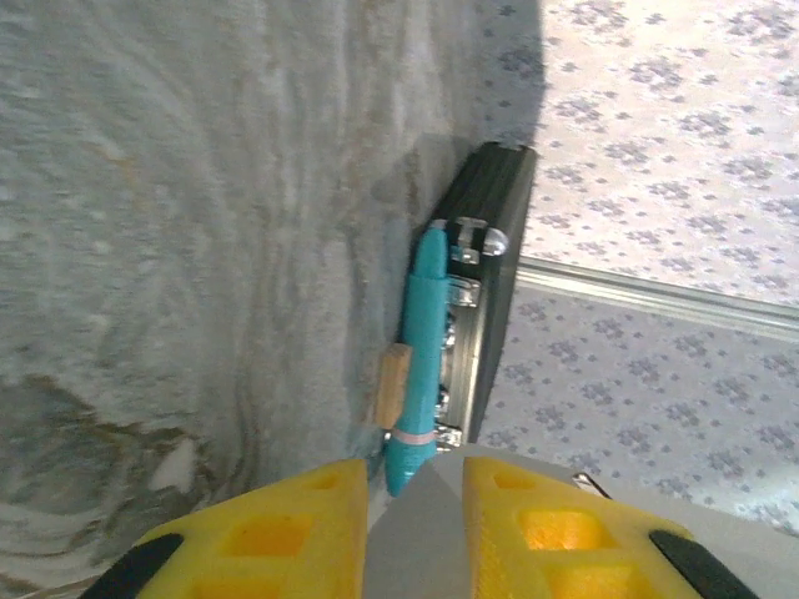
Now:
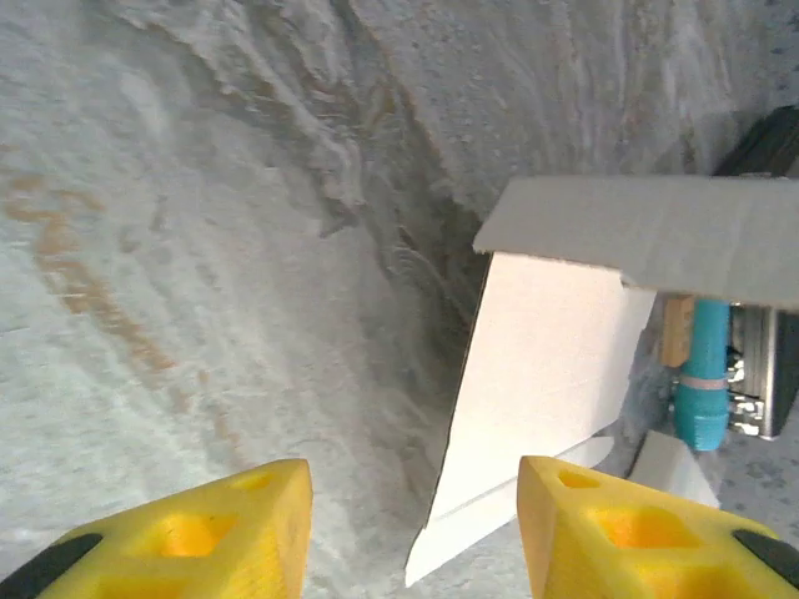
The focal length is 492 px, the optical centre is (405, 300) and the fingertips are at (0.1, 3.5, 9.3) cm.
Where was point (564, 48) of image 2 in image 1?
[253, 51]
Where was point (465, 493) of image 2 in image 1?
out of view
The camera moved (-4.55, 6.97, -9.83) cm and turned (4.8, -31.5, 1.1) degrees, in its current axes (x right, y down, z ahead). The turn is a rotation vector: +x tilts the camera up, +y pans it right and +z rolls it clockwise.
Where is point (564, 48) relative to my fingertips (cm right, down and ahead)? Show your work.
In image 1: (253, 51)
Lens distortion: small
Without the rotation = (253, 51) rotated by (-4.8, 31.5, -1.1) degrees = (527, 105)
Disparity in y = 105 - 48 = 57 px
Pixels from centre = 105 - 300 = -195 px
Depth = (focal length · move down - pixels from centre · move ahead) / disparity = (492 · 6.97 - (-195) · (-9.83)) / 57 = (3429.24 - 1916.85) / 57 = 1512.39 / 57 = 26.5 cm
Right of the camera ≈ 8.7 cm
Down from the camera ≈ -13.8 cm
From the fingertips = (right, down, depth) - fingertips = (8.7, -13.8, 26.5) - (0.1, 3.5, 9.3) = (8.6, -17.3, 17.2) cm
Between the fingers? no
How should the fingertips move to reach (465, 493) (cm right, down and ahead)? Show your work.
In image 1: out of view, so can't triangulate
Estimated depth ≈ 22.4 cm
Right of the camera = (x - centre x) · depth / focal length = (465 - 405) · 22.4 / 492 = 2.7 cm
Down from the camera = (y - centre y) · depth / focal length = (493 - 300) · 22.4 / 492 = 8.8 cm
From the fingertips = (right, down, depth) - fingertips = (2.7, 8.8, 22.4) - (0.1, 3.5, 9.3) = (2.6, 5.3, 13.1) cm
Between the fingers? no
